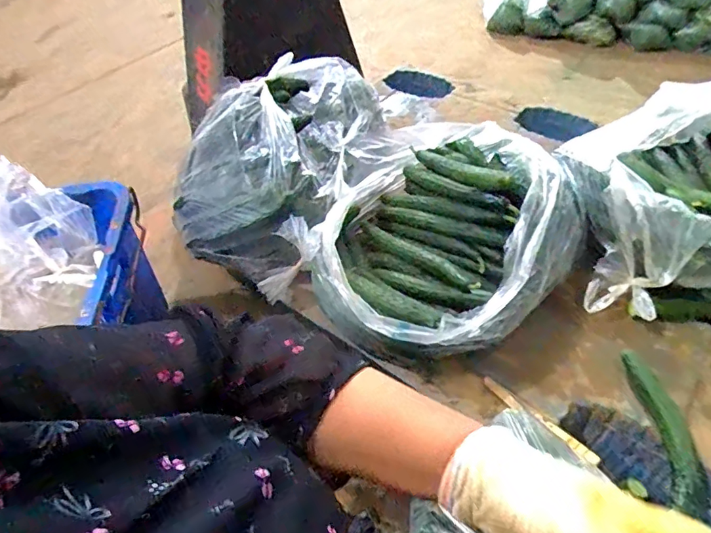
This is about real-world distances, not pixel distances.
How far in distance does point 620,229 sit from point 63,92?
1609mm

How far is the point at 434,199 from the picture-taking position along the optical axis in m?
0.892

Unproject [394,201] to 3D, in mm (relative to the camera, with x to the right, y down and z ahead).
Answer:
(81, -133, 962)

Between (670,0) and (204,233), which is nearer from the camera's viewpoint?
(204,233)

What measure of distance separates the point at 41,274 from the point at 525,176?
85.7 centimetres

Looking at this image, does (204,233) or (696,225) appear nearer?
(696,225)

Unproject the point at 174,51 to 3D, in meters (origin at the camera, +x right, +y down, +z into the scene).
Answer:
(-0.806, -0.958, 2.078)

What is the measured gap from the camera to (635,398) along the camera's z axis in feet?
2.468

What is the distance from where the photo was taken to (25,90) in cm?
144.9

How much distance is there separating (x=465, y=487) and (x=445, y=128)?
0.813m

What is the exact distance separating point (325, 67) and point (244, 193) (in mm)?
346

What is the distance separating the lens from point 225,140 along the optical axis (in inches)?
32.22

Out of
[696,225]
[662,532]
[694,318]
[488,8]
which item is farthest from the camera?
[488,8]

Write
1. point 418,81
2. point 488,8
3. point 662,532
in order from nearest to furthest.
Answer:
point 662,532 < point 418,81 < point 488,8

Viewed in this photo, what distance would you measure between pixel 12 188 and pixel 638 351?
1139 mm

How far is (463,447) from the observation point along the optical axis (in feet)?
0.907

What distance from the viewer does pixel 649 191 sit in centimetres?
76.6

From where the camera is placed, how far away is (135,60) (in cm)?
185.3

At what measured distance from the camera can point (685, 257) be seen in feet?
2.473

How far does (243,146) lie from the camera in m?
0.815

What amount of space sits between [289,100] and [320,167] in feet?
0.468

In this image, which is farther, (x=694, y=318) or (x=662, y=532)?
(x=694, y=318)

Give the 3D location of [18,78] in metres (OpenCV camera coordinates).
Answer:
(-1.074, -0.598, 1.483)
